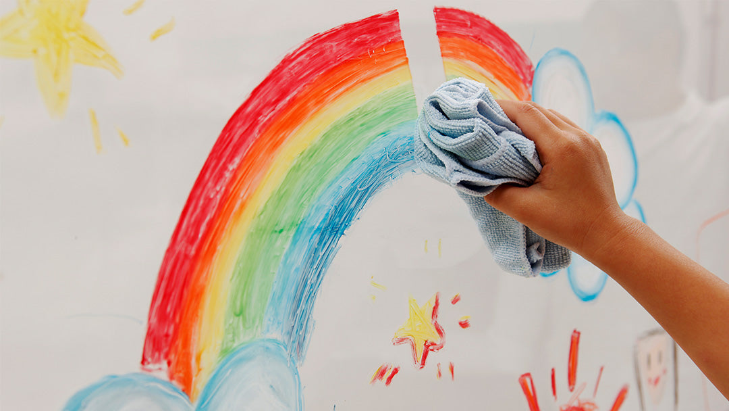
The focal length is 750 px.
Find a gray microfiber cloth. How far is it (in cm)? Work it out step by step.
Position in the image: (483, 167)
Edge pixels: (441, 85), (538, 272)
Span in the image = sqrt((538 - 441)^2 + (272 - 85)^2) = 211 px
Physical span ≈ 16.0 cm
Depth = focal length * physical span / span in the image = 750 * 16.0 / 211 = 56.9 cm
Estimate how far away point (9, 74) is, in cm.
52.4
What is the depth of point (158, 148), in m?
0.579
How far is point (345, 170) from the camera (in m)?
0.671
